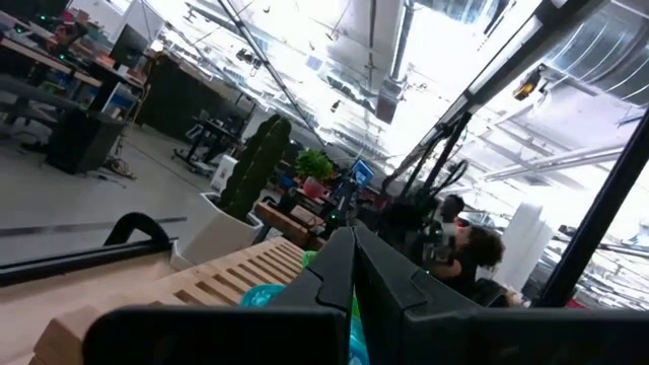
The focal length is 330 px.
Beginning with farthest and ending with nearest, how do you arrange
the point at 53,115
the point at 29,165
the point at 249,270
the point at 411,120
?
1. the point at 411,120
2. the point at 53,115
3. the point at 29,165
4. the point at 249,270

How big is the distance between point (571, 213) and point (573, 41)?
3.05 metres

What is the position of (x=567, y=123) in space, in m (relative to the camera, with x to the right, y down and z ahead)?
(2.744, -0.706, 3.701)

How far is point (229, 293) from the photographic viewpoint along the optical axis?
0.26 meters

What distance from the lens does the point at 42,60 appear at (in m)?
2.88

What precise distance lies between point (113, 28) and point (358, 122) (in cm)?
365.5

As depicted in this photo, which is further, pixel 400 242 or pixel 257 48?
pixel 257 48

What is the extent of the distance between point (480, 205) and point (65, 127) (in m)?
5.48

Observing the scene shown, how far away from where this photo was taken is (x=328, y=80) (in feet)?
18.42

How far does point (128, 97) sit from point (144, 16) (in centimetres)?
108.7

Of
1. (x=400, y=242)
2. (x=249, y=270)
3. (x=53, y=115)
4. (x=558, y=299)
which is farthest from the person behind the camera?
(x=53, y=115)

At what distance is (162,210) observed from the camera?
3543 mm

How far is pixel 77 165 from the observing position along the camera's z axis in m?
3.17

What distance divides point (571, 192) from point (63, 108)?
244.19 inches

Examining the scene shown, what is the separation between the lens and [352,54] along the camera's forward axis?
5134 millimetres

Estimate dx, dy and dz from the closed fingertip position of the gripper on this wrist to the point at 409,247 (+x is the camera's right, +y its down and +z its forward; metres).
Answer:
(0.129, 0.086, 0.442)

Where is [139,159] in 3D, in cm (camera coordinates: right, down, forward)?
(-274.0, -37.3, 477.8)

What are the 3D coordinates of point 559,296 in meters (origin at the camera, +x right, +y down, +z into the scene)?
(0.503, 0.241, 0.702)

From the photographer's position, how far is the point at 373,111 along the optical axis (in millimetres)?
5485

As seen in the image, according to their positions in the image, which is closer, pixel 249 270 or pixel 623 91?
pixel 249 270

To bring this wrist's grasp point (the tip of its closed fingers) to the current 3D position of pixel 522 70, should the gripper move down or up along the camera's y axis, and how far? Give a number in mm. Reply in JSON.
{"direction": "up", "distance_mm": 777}

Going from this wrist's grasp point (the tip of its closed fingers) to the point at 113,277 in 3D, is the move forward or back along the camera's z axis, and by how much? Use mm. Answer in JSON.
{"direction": "forward", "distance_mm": 369}

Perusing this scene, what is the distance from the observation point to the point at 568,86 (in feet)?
10.59

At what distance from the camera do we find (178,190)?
14.667 feet

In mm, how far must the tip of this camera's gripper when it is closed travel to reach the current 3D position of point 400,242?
465

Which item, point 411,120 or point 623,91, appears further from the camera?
point 411,120

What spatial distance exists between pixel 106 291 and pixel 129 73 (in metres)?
4.68
